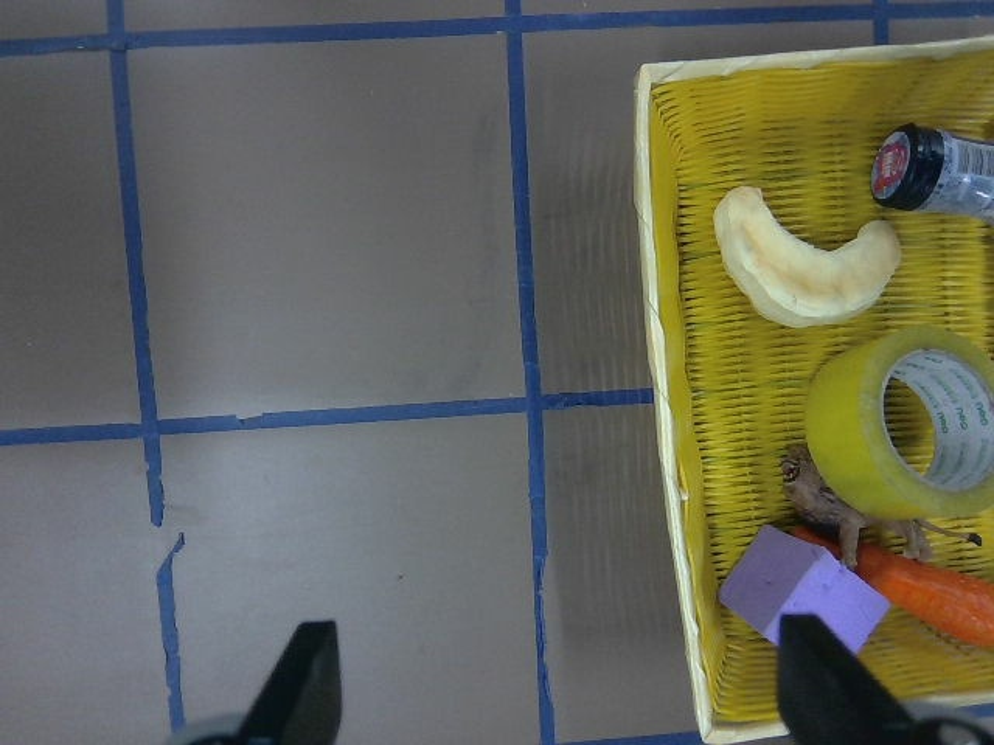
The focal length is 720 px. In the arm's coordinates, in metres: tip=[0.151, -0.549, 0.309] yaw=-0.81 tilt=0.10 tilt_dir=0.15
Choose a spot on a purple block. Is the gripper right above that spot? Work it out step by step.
Purple block: at (803, 585)
Spot straight below the gripper: (495, 455)
Gap right in the picture ≈ 0.169 m
Gap up in the picture ≈ -0.069 m
Picture right, in the arm's axes = (cos(yaw), sin(yaw)) = (cos(-0.81), sin(-0.81)) = (0.689, -0.724)
Picture up, in the arm's axes = (-sin(yaw), cos(yaw)) = (0.724, 0.689)
Move = gap right · picture right + gap up · picture up = 0.169 · (0.689, -0.724) + (-0.069) · (0.724, 0.689) = (0.066, -0.170) m
Target = tip + move = (0.151, -0.549) + (0.066, -0.170) = (0.217, -0.719) m
Distance to move = √(0.066² + (-0.170)²) = 0.182 m
Lined up (within 0.02 m)? 0.182 ≥ 0.02, so no
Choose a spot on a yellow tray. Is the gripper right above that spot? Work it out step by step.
Yellow tray: at (671, 388)
Spot straight below the gripper: (495, 455)
Gap right in the picture ≈ 0.098 m
Gap up in the picture ≈ 0.043 m
Picture right, in the arm's axes = (cos(yaw), sin(yaw)) = (cos(-0.81), sin(-0.81)) = (0.689, -0.724)
Picture up, in the arm's axes = (-sin(yaw), cos(yaw)) = (0.724, 0.689)
Move = gap right · picture right + gap up · picture up = 0.098 · (0.689, -0.724) + 0.043 · (0.724, 0.689) = (0.099, -0.041) m
Target = tip + move = (0.151, -0.549) + (0.099, -0.041) = (0.250, -0.590) m
Distance to move = √(0.099² + (-0.041)²) = 0.107 m
Lined up (within 0.02 m)? 0.107 ≥ 0.02, so no
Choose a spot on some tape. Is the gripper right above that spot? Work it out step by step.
Tape: at (847, 438)
Spot straight below the gripper: (495, 455)
Gap right in the picture ≈ 0.195 m
Gap up in the picture ≈ 0.013 m
Picture right, in the arm's axes = (cos(yaw), sin(yaw)) = (cos(-0.81), sin(-0.81)) = (0.689, -0.724)
Picture up, in the arm's axes = (-sin(yaw), cos(yaw)) = (0.724, 0.689)
Move = gap right · picture right + gap up · picture up = 0.195 · (0.689, -0.724) + 0.013 · (0.724, 0.689) = (0.144, -0.132) m
Target = tip + move = (0.151, -0.549) + (0.144, -0.132) = (0.295, -0.681) m
Distance to move = √(0.144² + (-0.132)²) = 0.195 m
Lined up (within 0.02 m)? 0.195 ≥ 0.02, so no
